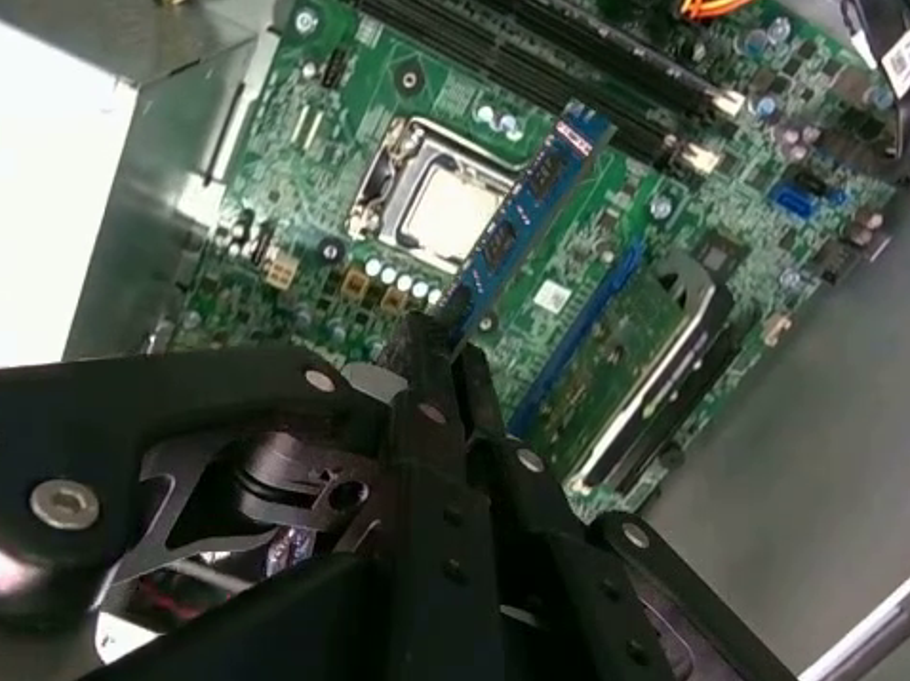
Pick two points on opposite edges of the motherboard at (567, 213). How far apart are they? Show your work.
Physical span ≈ 24.4 cm
Opposite edges: (263, 89), (800, 309)
Span in the image = √((800 - 263)² + (309 - 89)²) = 580 px
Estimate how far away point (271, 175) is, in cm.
30.6
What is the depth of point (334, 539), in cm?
11.9
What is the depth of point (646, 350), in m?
0.269
